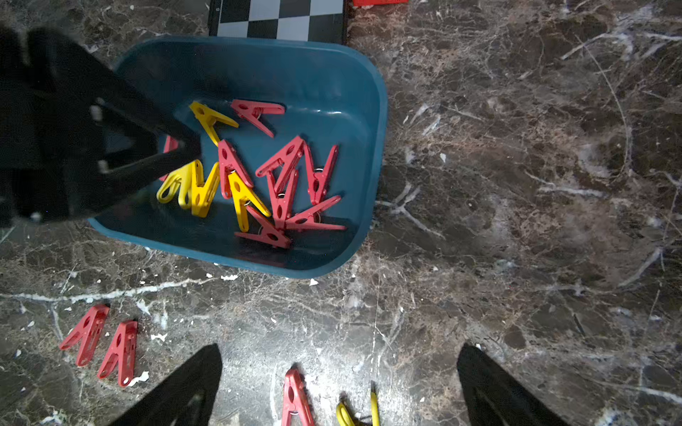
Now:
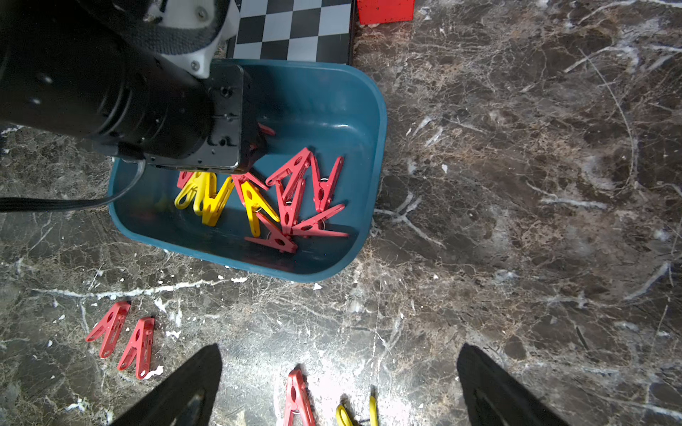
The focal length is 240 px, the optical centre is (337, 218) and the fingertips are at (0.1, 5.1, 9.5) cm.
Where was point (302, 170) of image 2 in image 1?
[295, 160]
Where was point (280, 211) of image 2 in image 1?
[272, 204]
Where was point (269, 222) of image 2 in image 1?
[260, 215]
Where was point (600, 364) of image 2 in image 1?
[596, 350]
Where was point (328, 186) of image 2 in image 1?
[324, 177]
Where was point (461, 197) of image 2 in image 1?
[460, 187]
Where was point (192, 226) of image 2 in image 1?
[176, 221]
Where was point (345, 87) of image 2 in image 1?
[340, 70]
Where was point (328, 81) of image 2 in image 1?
[322, 63]
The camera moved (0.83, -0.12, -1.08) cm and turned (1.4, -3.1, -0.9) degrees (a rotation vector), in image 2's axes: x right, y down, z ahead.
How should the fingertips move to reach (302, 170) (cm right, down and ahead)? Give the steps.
In image 1: (295, 160)
Lens distortion: small
Corrected for the turn = (295, 160) rotated by (-1.4, 3.1, 0.9) degrees = (309, 166)
Disparity in x = 309 - 302 = 7 px, too small to triangulate
Depth ~ 24.8 cm
Right of the camera ~ -3.5 cm
Down from the camera ~ -4.7 cm
From the fingertips = (right, down, depth) - fingertips = (-3.5, -4.7, 24.8) - (0.1, 5.1, 9.5) = (-3.6, -9.8, 15.3) cm
Between the fingers? no
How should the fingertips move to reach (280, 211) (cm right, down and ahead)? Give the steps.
In image 1: (272, 204)
Lens distortion: small
Corrected for the turn = (272, 204) rotated by (-1.4, 3.1, 0.9) degrees = (286, 209)
Disparity in x = 286 - 280 = 6 px, too small to triangulate
Depth ~ 24.2 cm
Right of the camera = (x - centre x) * depth / focal length = (280 - 337) * 24.2 / 240 = -5.7 cm
Down from the camera = (y - centre y) * depth / focal length = (211 - 218) * 24.2 / 240 = -0.7 cm
From the fingertips = (right, down, depth) - fingertips = (-5.7, -0.7, 24.2) - (0.1, 5.1, 9.5) = (-5.8, -5.8, 14.7) cm
Between the fingers? no
